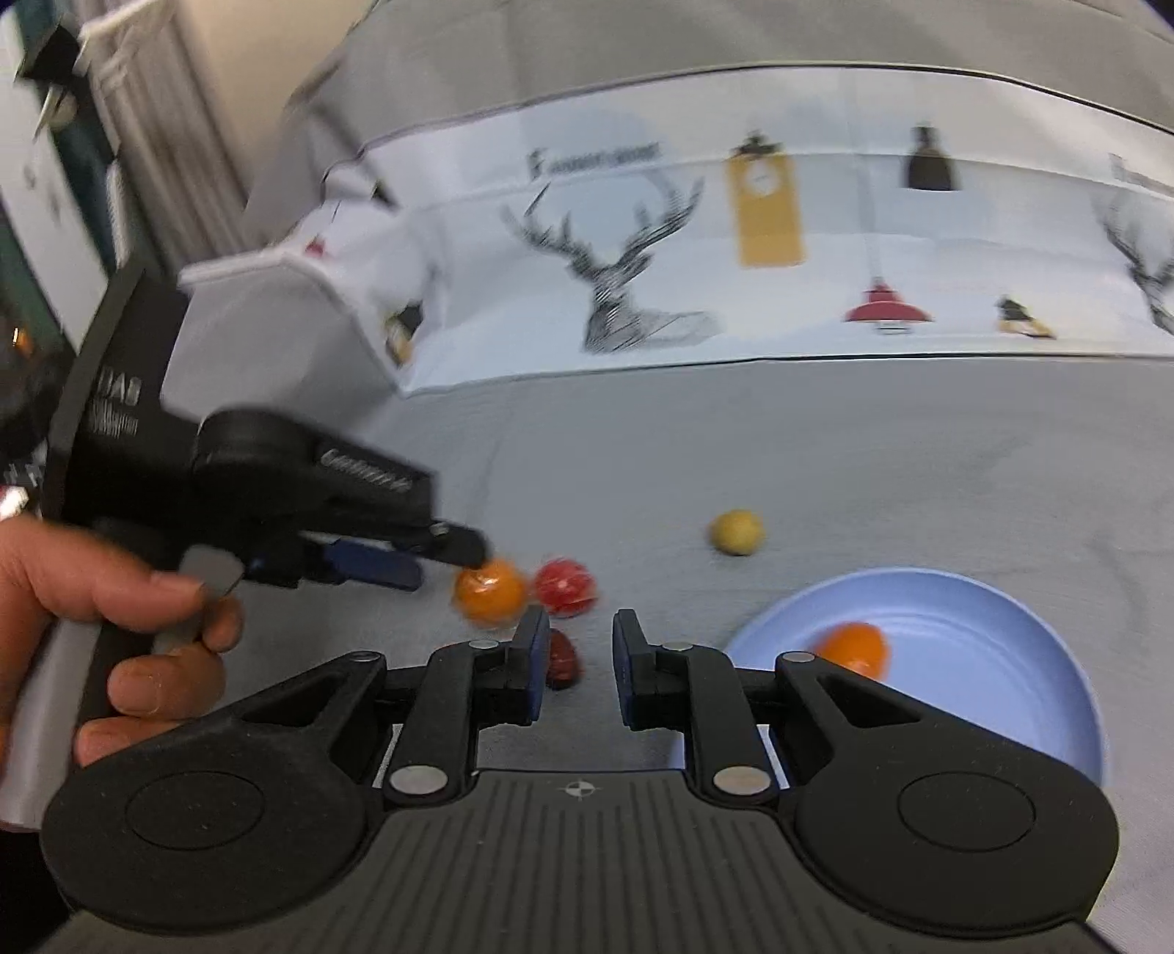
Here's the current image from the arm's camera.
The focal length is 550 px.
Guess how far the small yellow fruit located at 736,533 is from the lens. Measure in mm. 296 millimeters
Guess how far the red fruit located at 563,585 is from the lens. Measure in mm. 287 millimeters
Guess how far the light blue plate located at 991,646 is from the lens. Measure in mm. 204 millimeters
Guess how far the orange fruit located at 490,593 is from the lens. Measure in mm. 285 millimeters
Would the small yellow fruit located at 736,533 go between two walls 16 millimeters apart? no
